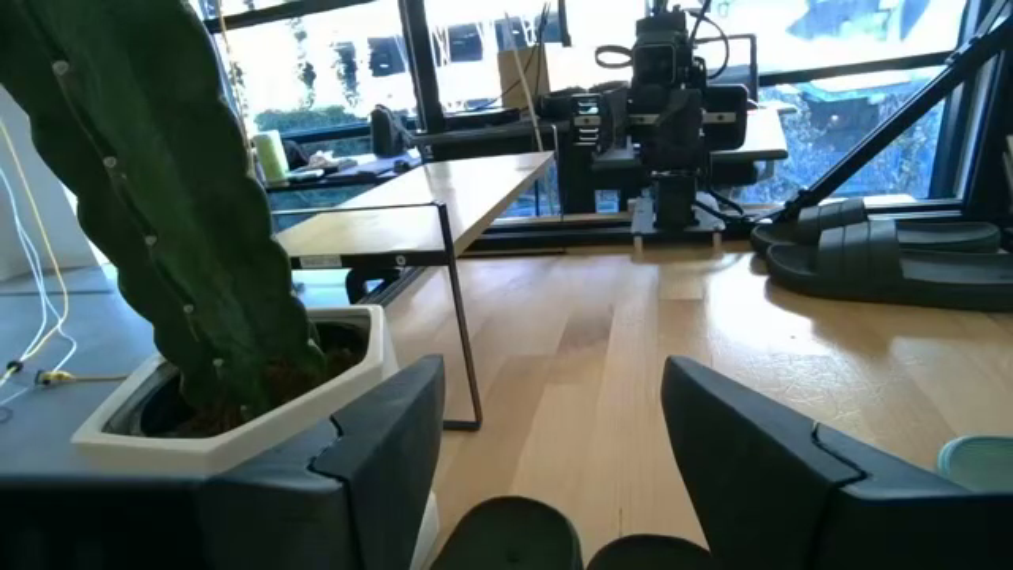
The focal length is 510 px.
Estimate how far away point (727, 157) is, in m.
0.97
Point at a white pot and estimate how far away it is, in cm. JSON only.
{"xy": [124, 453], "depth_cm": 20.4}
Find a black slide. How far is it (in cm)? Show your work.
Pixel: (857, 268)
Opposite edges: (888, 301), (894, 224)
Apparent size = √((894 − 888)² + (301 − 224)²) = 77 px
Physical size ≈ 7.7 cm
Depth = focal length × physical size / apparent size = 510 × 7.7 / 77 = 51.0 cm
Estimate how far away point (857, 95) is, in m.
2.38
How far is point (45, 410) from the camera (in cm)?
52.7
